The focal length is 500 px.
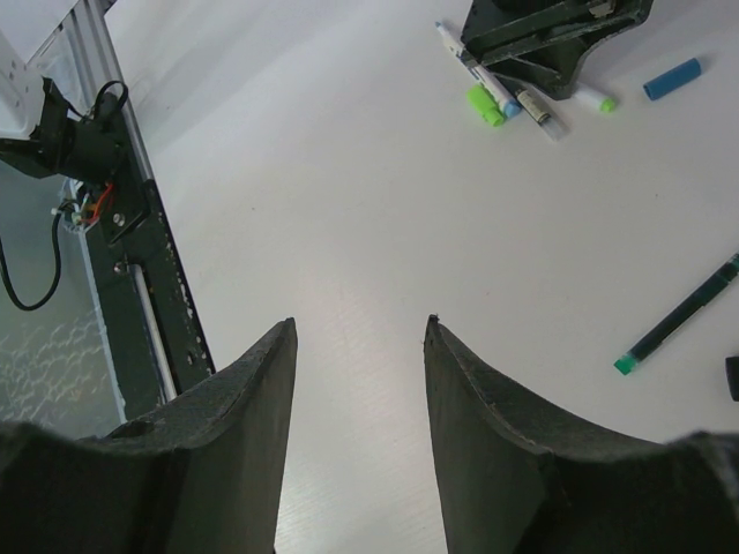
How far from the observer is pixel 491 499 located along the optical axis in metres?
0.072

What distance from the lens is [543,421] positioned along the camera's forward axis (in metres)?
0.079

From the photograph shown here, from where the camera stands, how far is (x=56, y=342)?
22.82 inches

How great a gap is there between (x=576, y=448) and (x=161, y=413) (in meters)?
0.064

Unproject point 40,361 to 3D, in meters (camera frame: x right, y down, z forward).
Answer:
(-0.394, 0.102, 0.587)

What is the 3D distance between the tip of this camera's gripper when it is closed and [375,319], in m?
0.239

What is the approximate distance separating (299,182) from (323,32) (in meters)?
0.149

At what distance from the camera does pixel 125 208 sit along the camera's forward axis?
554mm

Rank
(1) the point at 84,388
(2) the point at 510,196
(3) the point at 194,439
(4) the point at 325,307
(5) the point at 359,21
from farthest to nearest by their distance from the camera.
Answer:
(1) the point at 84,388 → (5) the point at 359,21 → (4) the point at 325,307 → (2) the point at 510,196 → (3) the point at 194,439

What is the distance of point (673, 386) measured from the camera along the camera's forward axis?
0.942 ft

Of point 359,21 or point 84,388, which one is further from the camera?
point 84,388

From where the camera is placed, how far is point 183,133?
0.545 metres

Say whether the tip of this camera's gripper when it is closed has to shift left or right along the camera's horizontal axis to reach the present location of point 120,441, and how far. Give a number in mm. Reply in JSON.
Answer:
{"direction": "left", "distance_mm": 29}

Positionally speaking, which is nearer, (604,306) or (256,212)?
(604,306)

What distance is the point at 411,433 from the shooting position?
357 mm

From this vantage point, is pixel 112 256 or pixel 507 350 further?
pixel 112 256

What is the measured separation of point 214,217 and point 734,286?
426 millimetres

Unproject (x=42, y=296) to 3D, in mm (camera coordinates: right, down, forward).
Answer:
(-408, 24, 612)

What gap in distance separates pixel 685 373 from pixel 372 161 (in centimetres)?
26.9

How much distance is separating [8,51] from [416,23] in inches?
13.22

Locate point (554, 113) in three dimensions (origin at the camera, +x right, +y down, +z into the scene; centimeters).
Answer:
(13.0, -11.5, 35.0)

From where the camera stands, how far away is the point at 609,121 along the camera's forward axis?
33.1cm

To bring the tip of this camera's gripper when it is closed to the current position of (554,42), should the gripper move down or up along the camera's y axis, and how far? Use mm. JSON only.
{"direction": "up", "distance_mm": 146}

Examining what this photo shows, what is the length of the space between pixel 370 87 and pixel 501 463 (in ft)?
1.349

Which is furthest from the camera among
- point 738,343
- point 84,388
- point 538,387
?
point 84,388

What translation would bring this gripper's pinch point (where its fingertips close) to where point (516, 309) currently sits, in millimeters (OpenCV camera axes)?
(102, 5, 188)

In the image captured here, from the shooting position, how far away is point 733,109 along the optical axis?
298 mm
